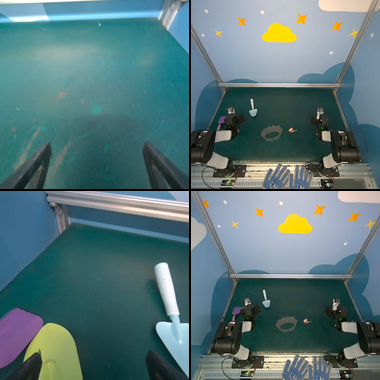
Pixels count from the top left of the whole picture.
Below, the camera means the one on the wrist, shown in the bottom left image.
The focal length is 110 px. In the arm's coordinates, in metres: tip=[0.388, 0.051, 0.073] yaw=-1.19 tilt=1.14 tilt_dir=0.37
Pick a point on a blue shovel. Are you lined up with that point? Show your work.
Blue shovel: pixel (186, 346)
Going straight down, the gripper lands at: (90, 366)
Offset right in the picture: about 0.136 m
Offset up in the picture: about 0.020 m
Picture right, in the arm's axes = (cos(yaw), sin(yaw)) = (cos(-1.19), sin(-1.19)) = (0.372, -0.928)
Picture up, in the arm's axes = (-sin(yaw), cos(yaw)) = (0.928, 0.372)
Move = offset right * picture right + offset up * picture up = 0.136 * (0.372, -0.928) + 0.020 * (0.928, 0.372) = (0.069, -0.119) m
Target = tip + move = (0.388, 0.051) + (0.069, -0.119) = (0.457, -0.068) m
Distance to move = sqrt(0.069^2 + (-0.119)^2) = 0.138 m
Lined up (within 0.02 m)? 0.138 >= 0.02, so no
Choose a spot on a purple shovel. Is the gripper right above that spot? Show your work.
Purple shovel: pixel (6, 334)
Going straight down, the gripper lands at: (90, 366)
Offset right in the picture: about -0.125 m
Offset up in the picture: about 0.037 m
Picture right, in the arm's axes = (cos(yaw), sin(yaw)) = (cos(-1.19), sin(-1.19)) = (0.372, -0.928)
Picture up, in the arm's axes = (-sin(yaw), cos(yaw)) = (0.928, 0.372)
Move = offset right * picture right + offset up * picture up = -0.125 * (0.372, -0.928) + 0.037 * (0.928, 0.372) = (-0.012, 0.130) m
Target = tip + move = (0.388, 0.051) + (-0.012, 0.130) = (0.376, 0.181) m
Distance to move = sqrt((-0.012)^2 + 0.130^2) = 0.131 m
Lined up (within 0.02 m)? 0.131 >= 0.02, so no
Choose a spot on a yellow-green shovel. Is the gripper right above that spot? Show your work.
Yellow-green shovel: pixel (55, 343)
Going straight down, the gripper lands at: (90, 366)
Offset right in the picture: about -0.051 m
Offset up in the picture: about 0.027 m
Picture right, in the arm's axes = (cos(yaw), sin(yaw)) = (cos(-1.19), sin(-1.19)) = (0.372, -0.928)
Picture up, in the arm's axes = (-sin(yaw), cos(yaw)) = (0.928, 0.372)
Move = offset right * picture right + offset up * picture up = -0.051 * (0.372, -0.928) + 0.027 * (0.928, 0.372) = (0.006, 0.057) m
Target = tip + move = (0.388, 0.051) + (0.006, 0.057) = (0.394, 0.108) m
Distance to move = sqrt(0.006^2 + 0.057^2) = 0.057 m
Lined up (within 0.02 m)? 0.057 >= 0.02, so no
